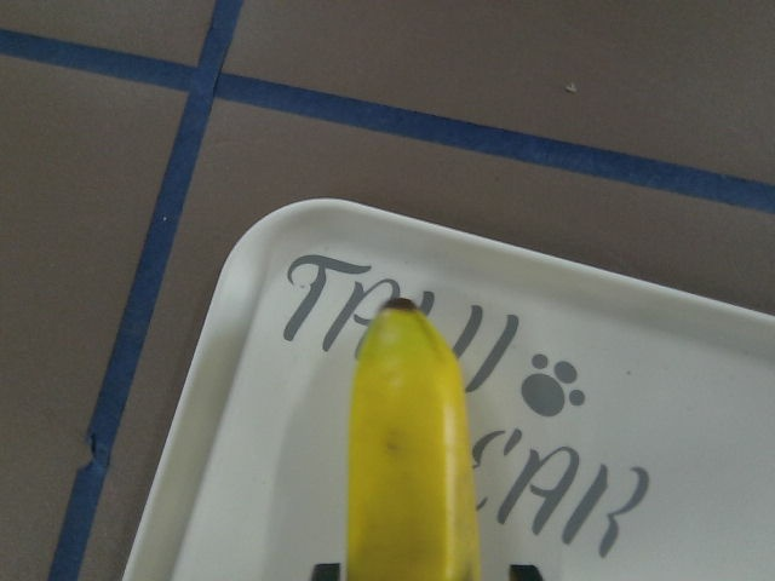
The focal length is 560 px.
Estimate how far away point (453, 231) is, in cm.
18.1
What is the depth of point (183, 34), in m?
0.20
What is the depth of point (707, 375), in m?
0.17
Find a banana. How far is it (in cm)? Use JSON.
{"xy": [413, 531], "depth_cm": 13.9}
